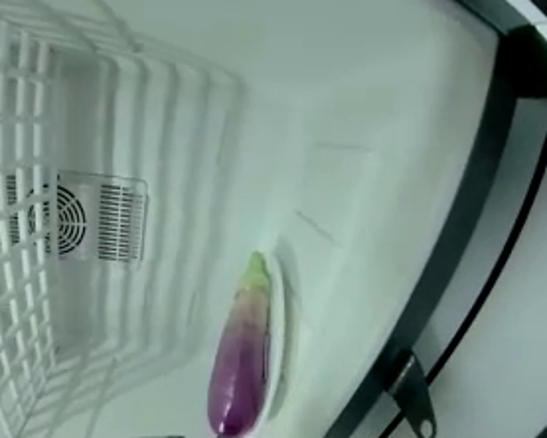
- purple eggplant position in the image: (241, 356)
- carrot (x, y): carrot not found
